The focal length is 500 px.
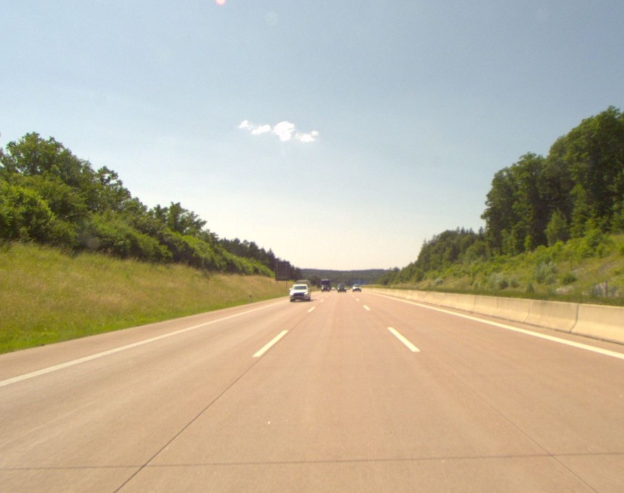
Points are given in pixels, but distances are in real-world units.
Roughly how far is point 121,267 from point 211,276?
24.5m

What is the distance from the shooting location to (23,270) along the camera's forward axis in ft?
84.3

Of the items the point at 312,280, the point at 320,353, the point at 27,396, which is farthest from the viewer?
the point at 312,280

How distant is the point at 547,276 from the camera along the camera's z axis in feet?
254

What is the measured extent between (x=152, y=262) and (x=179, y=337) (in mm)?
35655

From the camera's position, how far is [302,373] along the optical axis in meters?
9.16

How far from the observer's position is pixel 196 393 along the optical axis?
7837 mm

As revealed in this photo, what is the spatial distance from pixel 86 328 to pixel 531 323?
17.9m

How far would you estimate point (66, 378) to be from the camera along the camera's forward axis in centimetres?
960

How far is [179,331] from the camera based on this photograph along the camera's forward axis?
1892 centimetres

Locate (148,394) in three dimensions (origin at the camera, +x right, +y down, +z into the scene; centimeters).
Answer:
(-259, 238, 792)

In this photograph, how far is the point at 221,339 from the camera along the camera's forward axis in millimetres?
15604

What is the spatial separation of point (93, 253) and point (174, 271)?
11.7 metres

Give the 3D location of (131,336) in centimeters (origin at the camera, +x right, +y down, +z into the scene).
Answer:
(-625, 322, 1748)

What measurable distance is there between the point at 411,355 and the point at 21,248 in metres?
27.8

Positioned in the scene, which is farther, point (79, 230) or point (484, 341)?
point (79, 230)

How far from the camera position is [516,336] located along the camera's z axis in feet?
45.0

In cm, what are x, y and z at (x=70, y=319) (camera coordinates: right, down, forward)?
(-1052, 329, 2231)

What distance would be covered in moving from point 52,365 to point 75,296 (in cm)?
1667

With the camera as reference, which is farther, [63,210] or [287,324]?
[63,210]

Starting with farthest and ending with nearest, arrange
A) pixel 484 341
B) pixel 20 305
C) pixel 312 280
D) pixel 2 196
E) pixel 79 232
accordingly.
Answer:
pixel 312 280
pixel 79 232
pixel 2 196
pixel 20 305
pixel 484 341

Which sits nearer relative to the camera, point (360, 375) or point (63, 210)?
point (360, 375)

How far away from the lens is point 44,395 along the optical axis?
805 cm
